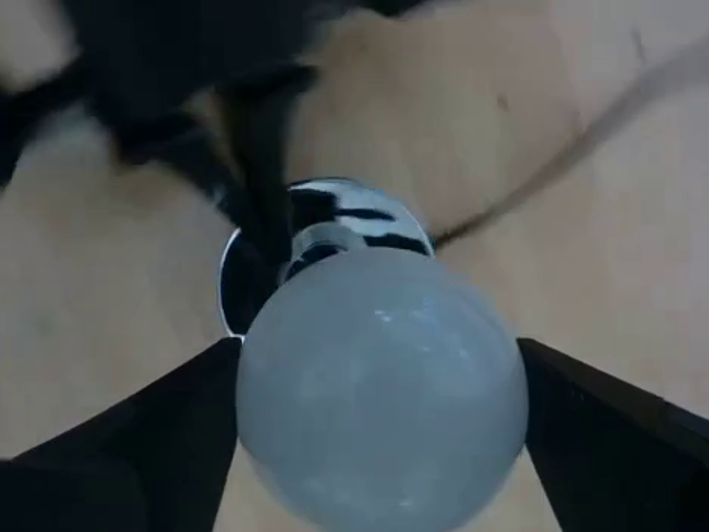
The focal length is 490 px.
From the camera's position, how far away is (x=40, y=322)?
219 millimetres

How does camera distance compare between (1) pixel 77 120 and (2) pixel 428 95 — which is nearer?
(1) pixel 77 120

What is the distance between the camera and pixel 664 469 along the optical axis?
6.4cm

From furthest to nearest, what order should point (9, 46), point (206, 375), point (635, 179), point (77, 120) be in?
point (635, 179) > point (9, 46) > point (77, 120) > point (206, 375)

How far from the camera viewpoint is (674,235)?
0.807 ft

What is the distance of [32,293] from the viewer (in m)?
0.218

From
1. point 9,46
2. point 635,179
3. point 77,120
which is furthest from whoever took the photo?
point 635,179

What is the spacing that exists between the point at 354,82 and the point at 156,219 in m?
0.110

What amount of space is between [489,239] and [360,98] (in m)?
0.089

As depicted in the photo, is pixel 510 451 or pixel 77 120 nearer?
pixel 510 451

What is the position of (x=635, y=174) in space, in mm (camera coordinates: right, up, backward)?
(135, 44, -241)

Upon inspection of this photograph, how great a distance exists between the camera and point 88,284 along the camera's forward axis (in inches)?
8.66

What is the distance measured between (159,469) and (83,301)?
185 mm

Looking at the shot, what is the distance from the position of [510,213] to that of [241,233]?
12.7 cm

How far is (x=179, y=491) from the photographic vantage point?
7.0cm

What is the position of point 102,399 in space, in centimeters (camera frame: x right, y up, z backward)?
(-12.0, -6.3, -22.5)

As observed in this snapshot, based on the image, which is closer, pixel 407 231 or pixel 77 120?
pixel 77 120

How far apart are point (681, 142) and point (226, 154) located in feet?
0.705

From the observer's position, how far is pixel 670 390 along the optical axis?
9.97 inches

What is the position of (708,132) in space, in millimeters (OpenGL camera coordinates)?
(170, 64, -243)

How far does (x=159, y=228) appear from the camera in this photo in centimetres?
22.1

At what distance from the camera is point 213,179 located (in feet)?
0.563

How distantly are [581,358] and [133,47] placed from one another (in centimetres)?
23.5
